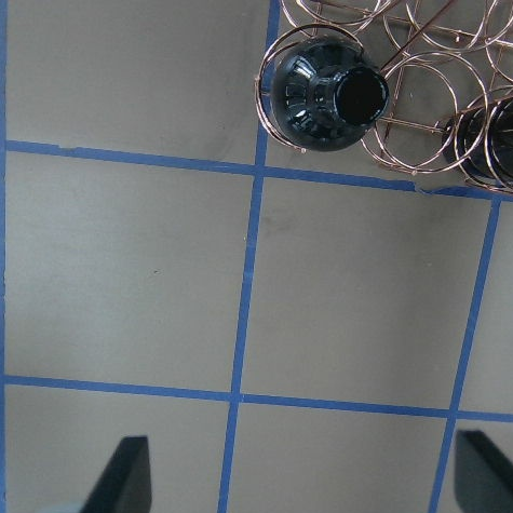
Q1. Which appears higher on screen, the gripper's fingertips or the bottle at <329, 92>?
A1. the bottle at <329, 92>

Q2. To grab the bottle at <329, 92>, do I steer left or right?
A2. right

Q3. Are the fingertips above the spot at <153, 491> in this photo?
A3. yes

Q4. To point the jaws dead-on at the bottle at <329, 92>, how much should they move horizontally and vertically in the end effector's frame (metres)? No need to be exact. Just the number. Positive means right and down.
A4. (0.02, -0.13)

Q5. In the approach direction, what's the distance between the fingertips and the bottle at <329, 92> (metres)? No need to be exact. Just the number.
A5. 0.09

